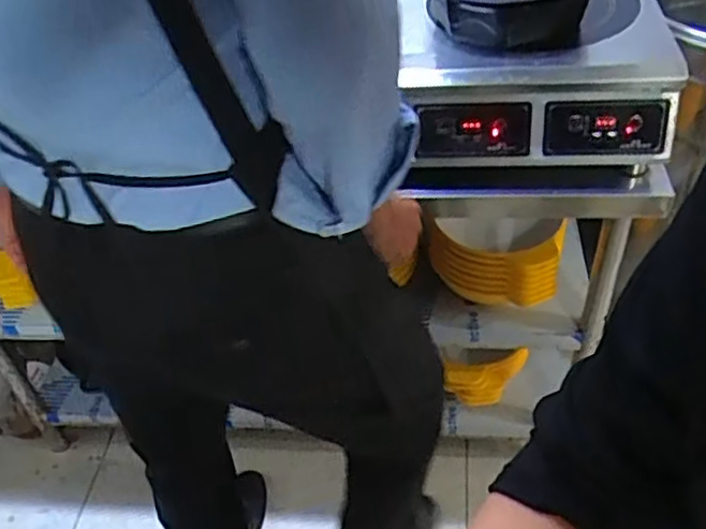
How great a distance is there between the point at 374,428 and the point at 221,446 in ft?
1.30

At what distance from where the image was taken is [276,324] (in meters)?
0.67

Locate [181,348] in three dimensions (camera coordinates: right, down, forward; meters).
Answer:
(-0.158, 0.077, 0.657)

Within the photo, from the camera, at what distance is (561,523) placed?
0.38 meters

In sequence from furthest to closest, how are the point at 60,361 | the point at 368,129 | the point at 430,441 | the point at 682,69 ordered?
the point at 60,361 > the point at 430,441 > the point at 682,69 > the point at 368,129

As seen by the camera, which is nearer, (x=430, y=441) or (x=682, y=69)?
(x=682, y=69)

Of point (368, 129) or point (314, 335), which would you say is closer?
point (368, 129)

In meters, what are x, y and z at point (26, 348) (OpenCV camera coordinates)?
(-0.691, 0.177, 1.498)

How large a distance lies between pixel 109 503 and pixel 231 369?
3.235ft

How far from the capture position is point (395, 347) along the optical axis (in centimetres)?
86.4

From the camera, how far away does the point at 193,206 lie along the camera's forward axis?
0.58 m

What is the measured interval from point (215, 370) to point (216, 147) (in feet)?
0.80

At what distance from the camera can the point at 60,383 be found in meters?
1.54

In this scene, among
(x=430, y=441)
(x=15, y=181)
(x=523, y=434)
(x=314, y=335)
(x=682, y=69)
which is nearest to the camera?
(x=15, y=181)

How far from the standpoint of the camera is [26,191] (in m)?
0.64

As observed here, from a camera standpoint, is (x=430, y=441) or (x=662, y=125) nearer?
(x=662, y=125)

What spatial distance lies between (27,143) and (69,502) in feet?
3.82

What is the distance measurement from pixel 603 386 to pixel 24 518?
1451mm

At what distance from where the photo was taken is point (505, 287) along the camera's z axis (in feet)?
3.65

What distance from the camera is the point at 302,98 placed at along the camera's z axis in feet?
1.68

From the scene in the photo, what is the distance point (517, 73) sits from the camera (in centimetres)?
85.6

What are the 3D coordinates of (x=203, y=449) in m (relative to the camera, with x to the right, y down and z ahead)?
(-0.247, 0.305, 1.171)

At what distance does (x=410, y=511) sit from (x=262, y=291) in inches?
26.28
